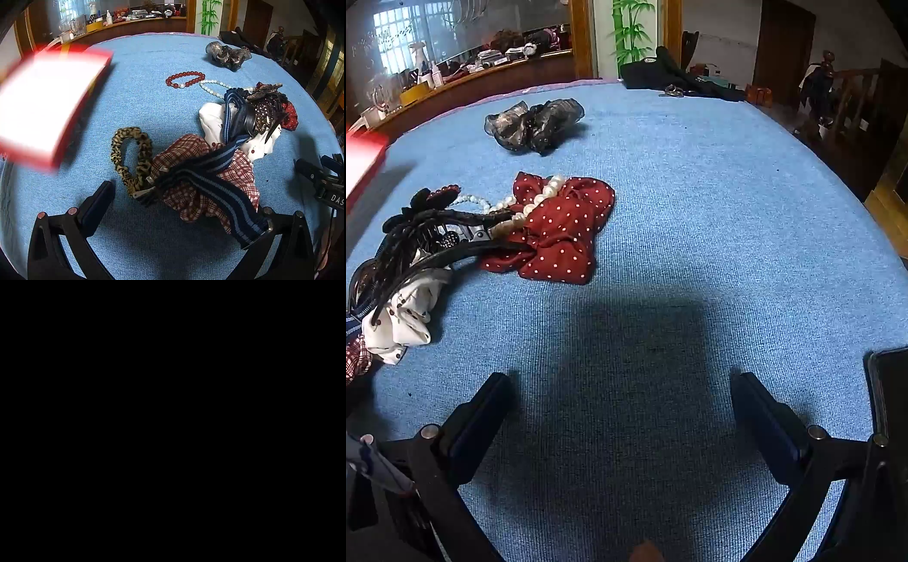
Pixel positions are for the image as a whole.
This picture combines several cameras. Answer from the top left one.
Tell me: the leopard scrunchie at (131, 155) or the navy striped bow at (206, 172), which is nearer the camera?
The navy striped bow.

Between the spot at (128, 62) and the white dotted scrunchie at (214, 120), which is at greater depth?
The spot at (128, 62).

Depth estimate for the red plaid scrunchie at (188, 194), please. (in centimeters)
~8.8 centimeters.

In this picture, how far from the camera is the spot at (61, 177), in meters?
~0.110 meters.

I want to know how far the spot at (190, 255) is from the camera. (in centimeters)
~7.9 centimeters.

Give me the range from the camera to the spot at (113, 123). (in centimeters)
~15.1 centimeters.

